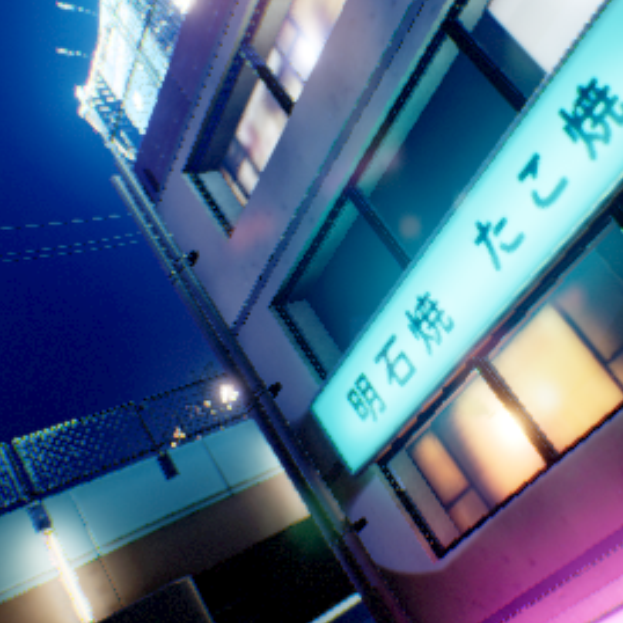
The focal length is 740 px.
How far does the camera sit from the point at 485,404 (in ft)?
32.1

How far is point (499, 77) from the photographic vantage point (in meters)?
7.89

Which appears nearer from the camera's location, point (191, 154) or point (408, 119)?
point (408, 119)

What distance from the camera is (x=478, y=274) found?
848cm

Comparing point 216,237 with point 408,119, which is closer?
point 408,119

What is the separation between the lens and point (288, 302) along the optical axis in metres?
12.3

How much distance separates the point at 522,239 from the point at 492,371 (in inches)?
73.6

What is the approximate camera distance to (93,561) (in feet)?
47.6

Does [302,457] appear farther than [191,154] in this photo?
No

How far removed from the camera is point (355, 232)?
11110 millimetres

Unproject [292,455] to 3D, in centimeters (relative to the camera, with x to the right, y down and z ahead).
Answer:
(-21, 219, 1178)

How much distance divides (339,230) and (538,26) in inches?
173

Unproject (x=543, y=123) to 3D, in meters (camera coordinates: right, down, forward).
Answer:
(2.42, -1.97, 7.36)

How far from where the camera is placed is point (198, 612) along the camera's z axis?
13776 mm

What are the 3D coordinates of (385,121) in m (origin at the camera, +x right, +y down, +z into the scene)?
(0.98, -2.46, 9.39)

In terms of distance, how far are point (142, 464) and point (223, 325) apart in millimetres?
4731

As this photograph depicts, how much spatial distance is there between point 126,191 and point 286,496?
729 centimetres

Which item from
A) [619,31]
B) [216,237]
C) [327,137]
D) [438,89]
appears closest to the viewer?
[619,31]

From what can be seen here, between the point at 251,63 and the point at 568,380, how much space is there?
663 cm

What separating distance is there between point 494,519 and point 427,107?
17.6 feet

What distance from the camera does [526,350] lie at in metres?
9.05

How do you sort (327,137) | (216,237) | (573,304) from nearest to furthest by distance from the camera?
(573,304) → (327,137) → (216,237)

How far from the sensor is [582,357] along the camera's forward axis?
8.43 meters
